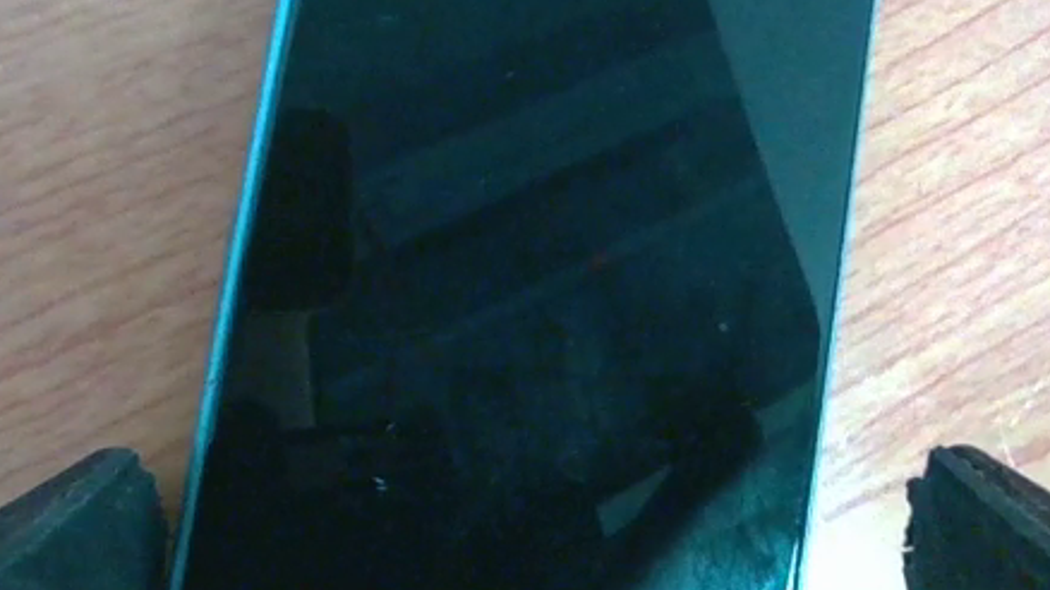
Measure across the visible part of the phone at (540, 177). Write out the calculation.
Actual span ≈ 7.0 cm
Opposite edges: (254, 137), (848, 220)
Span in pixels = √((848 − 254)² + (220 − 137)²) = 600 px
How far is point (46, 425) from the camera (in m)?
0.095
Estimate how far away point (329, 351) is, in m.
0.095
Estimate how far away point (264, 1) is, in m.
0.102
